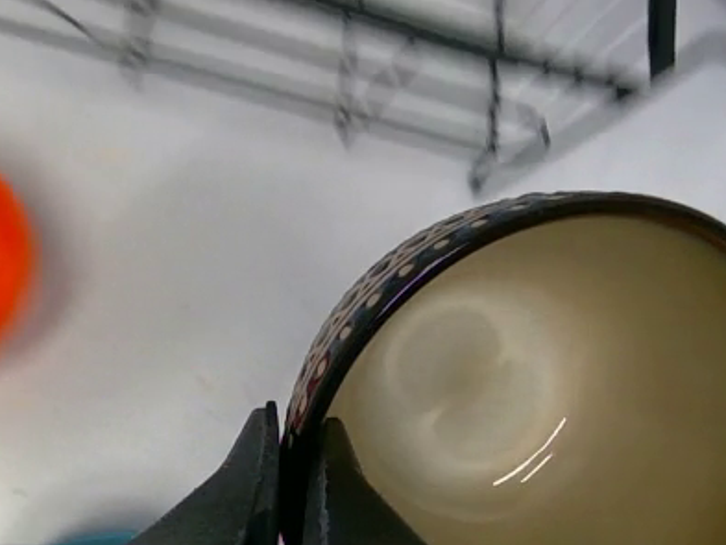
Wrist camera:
**Question:** How far away does the point at (146, 268) sit from the point where this was shot?
[1] 756mm [2] 384mm
**Answer:** [2] 384mm

**Question:** Which one is closer to the lens, the point at (222, 324) or the brown bowl at (579, 396), in this image?
[1] the brown bowl at (579, 396) [2] the point at (222, 324)
**Answer:** [1] the brown bowl at (579, 396)

**Question:** What's the range from the camera to the point at (156, 512)?
[1] 118mm [2] 204mm [3] 353mm
**Answer:** [3] 353mm

**Question:** Is the point at (394, 209) more in the foreground than the point at (121, 510)?
[1] Yes [2] No
**Answer:** [2] No

**Question:** Which is nearer in depth, the point at (198, 364) or the point at (6, 292)?
[1] the point at (198, 364) [2] the point at (6, 292)
**Answer:** [2] the point at (6, 292)

**Question:** Length of the straight line joining the brown bowl at (579, 396) and the point at (121, 510)?
[1] 398mm [2] 258mm
**Answer:** [2] 258mm

**Question:** How far is the point at (146, 268) to the point at (156, 512)?
[1] 69mm [2] 128mm [3] 37mm [4] 238mm
**Answer:** [2] 128mm

